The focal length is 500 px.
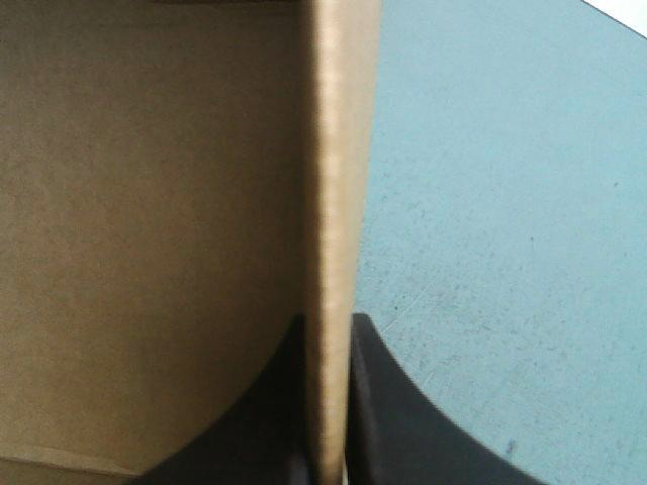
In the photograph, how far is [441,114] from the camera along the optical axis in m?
0.382

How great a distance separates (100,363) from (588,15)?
1.476ft

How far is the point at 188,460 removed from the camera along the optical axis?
6.4 cm

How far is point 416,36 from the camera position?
392 mm

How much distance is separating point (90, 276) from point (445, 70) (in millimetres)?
318

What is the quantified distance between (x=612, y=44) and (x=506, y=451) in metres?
0.334

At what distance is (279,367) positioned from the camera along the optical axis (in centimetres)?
9.2

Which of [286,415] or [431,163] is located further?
[431,163]

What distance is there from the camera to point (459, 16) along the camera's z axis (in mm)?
402

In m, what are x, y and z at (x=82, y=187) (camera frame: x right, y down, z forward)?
(-0.071, -0.009, 0.149)

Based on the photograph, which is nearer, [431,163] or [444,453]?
[444,453]

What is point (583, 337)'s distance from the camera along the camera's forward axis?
36.3 cm

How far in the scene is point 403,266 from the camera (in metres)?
0.352

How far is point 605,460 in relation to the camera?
0.347m

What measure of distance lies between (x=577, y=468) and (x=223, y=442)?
360 mm

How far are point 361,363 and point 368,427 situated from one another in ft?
0.067

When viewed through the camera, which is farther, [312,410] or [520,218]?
[520,218]

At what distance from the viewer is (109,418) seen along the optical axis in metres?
0.170

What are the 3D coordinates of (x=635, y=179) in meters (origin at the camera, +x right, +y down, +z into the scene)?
(0.247, -0.031, 0.398)

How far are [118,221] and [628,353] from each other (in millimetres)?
369

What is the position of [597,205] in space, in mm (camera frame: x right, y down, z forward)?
(212, -10, 388)
